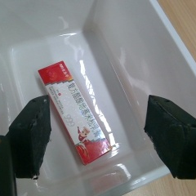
How distant is point (171,85) from the carton at (76,111)?
(A) 63 millimeters (B) 117 millimeters
Answer:
(B)
Point (139,117) is less than 120 millimeters from camera, true?
(A) Yes (B) No
Answer:
(B)
How far from point (181,73) is point (21,96)?
(A) 445 millimeters (B) 207 millimeters (C) 2056 millimeters (D) 957 millimeters
Answer:
(B)
How far apart, point to point, are point (139,117) and point (89,119)?
(A) 116 millimeters (B) 82 millimeters
Answer:
(B)
Depth of point (21,96) minus depth of point (171,85)?
(A) 56 millimeters (B) 34 millimeters
Answer:
(A)
the depth at the carton at (76,111)?
(A) 156 millimeters (B) 350 millimeters (C) 525 millimeters (D) 234 millimeters
Answer:
(D)
